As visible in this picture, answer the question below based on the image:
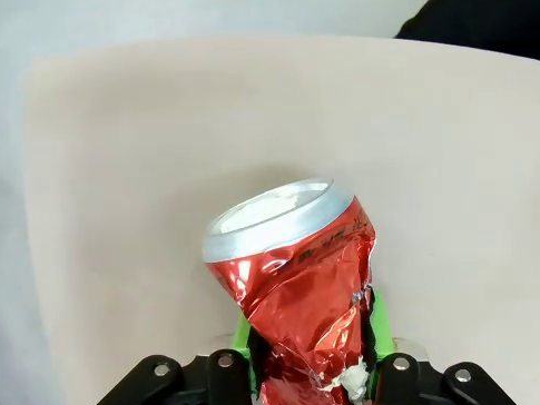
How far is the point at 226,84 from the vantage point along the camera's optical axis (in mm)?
155

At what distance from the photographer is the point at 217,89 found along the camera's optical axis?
0.509ft

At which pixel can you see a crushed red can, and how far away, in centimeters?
(298,280), 11.1 centimeters

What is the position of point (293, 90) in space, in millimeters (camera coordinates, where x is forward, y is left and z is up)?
(156, -9, 44)

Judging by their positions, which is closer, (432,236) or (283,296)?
(283,296)

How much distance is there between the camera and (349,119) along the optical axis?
158 mm

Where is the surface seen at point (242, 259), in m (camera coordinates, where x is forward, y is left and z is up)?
(0.110, 0.008, -0.016)

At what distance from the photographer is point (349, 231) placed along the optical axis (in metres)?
0.116

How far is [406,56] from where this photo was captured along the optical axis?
156 mm

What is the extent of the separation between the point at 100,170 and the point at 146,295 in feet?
0.182

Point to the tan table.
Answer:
(482,168)

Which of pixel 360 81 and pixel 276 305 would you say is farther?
pixel 360 81

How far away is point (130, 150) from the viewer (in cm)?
15.6

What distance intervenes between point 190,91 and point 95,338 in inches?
4.56

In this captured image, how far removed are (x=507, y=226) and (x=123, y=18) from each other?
1.056 metres

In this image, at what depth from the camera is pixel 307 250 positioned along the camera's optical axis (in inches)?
4.39

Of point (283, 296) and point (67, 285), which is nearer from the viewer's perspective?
point (283, 296)

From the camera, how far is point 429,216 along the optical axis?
163 millimetres

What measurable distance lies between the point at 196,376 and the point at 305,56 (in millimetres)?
124
